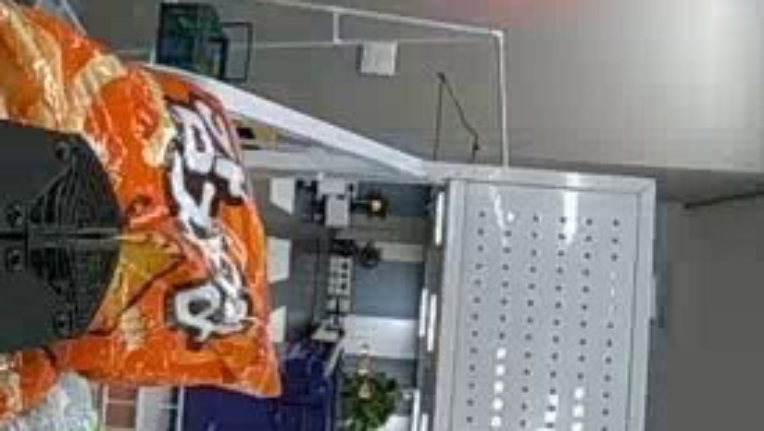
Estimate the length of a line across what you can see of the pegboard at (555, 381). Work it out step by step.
Physical size ≈ 19.0 cm
Opposite edges: (436, 375), (642, 387)
Size in pixels = √((642 - 436)² + (387 - 375)²) = 206 px
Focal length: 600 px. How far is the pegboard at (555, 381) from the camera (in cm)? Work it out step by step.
Distance = focal length · physical size / size in pixels = 600 · 19.0 / 206 = 55.3 cm
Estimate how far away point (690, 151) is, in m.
2.135
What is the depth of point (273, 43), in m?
2.279
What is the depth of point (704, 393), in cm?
264.2
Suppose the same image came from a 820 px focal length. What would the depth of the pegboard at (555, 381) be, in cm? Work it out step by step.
Distance = focal length · physical size / size in pixels = 820 · 19.0 / 206 = 75.6 cm
